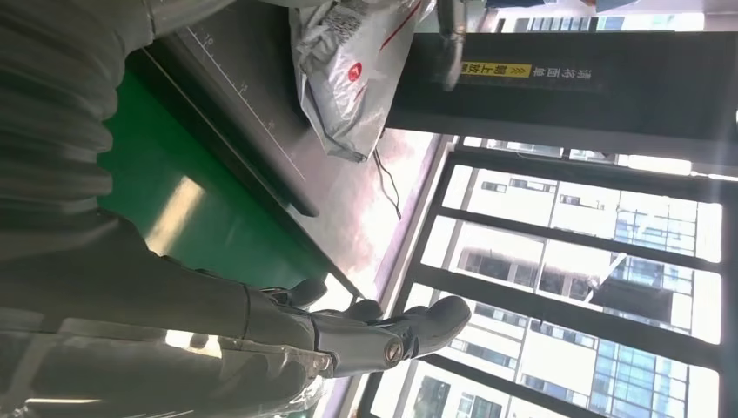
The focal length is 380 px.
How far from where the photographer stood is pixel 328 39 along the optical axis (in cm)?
38.3

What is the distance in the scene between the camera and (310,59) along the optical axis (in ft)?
1.269

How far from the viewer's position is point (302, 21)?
0.367 m

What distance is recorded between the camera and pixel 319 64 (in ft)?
1.272

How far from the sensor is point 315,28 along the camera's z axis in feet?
1.223
